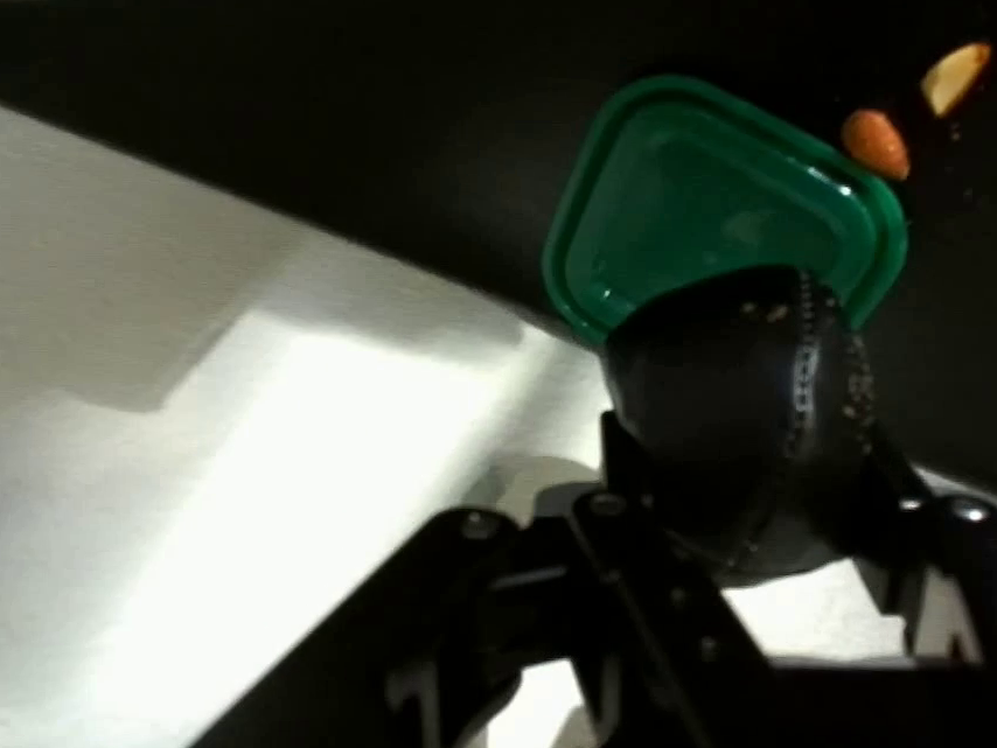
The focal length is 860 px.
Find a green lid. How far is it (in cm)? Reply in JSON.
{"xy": [713, 193], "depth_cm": 23.2}
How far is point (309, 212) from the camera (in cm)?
29.7
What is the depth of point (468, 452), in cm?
24.8
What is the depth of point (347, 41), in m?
0.252
